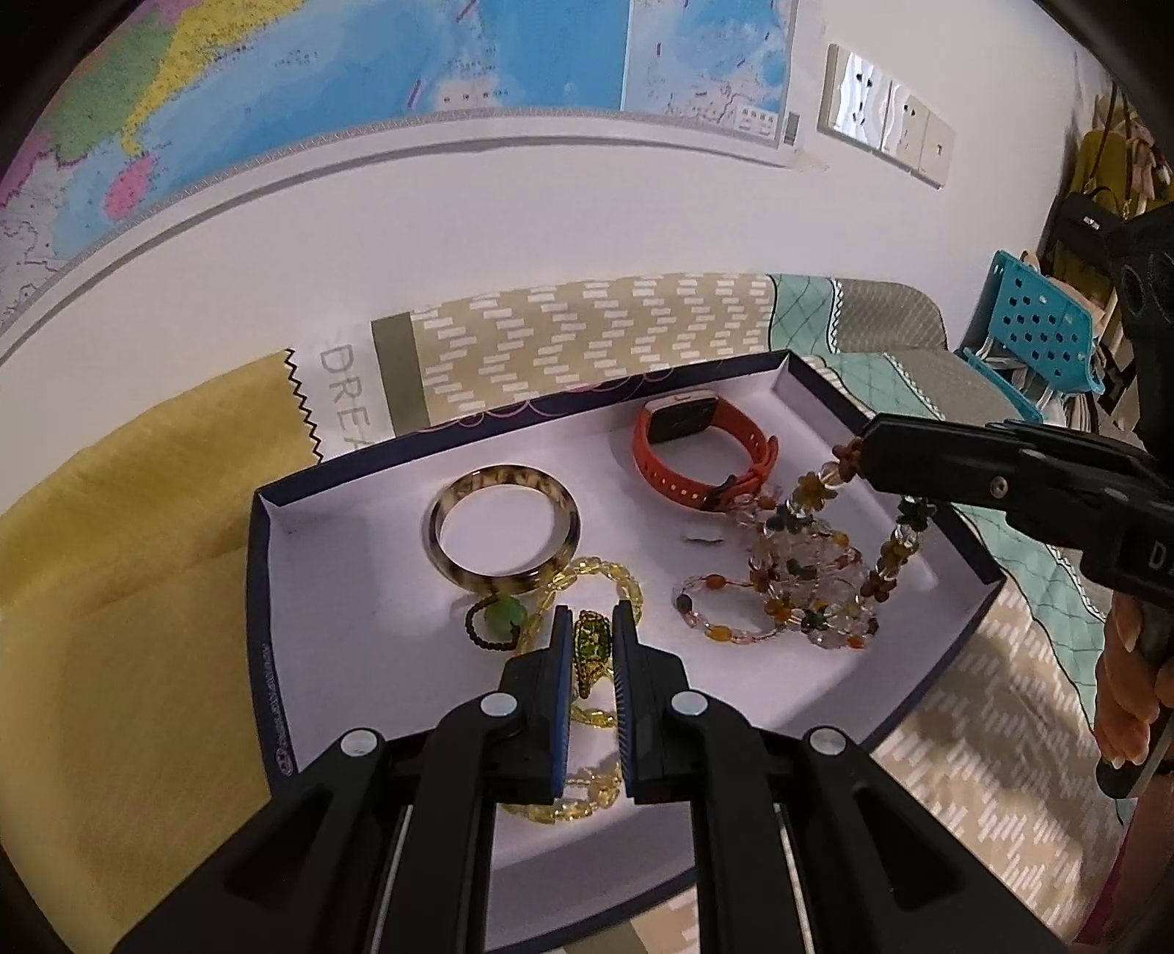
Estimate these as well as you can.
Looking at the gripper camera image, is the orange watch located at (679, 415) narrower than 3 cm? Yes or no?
no
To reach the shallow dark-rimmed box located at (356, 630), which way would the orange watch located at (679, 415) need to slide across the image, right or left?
left
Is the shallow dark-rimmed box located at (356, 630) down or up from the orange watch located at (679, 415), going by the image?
down
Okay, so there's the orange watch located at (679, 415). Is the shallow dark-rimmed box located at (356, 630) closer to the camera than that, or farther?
closer
